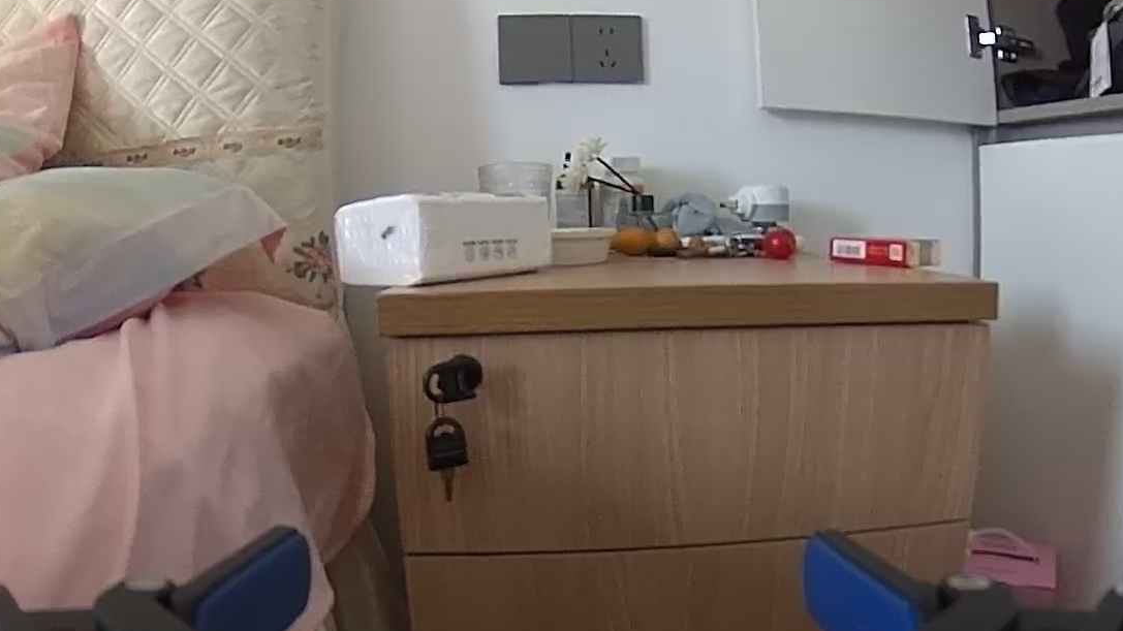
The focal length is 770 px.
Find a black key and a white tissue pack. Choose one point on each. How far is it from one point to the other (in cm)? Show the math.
Black key: pixel (445, 441), depth ≈ 45.3 cm
White tissue pack: pixel (443, 237), depth ≈ 49.9 cm
Difference across the image ≈ 13.0 cm
Depth difference = 49.9 - 45.3 = 4.6 cm
Distance = √(difference across the image² + depth difference²) = √(13.0² + 4.6²) = 13.8 cm
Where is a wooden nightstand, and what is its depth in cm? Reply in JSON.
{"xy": [691, 436], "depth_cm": 48.0}
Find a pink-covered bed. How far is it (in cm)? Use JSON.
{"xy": [35, 456], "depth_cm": 24.9}
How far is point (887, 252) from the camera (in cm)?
60.0
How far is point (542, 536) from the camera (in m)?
0.489
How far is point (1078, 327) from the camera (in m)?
0.762
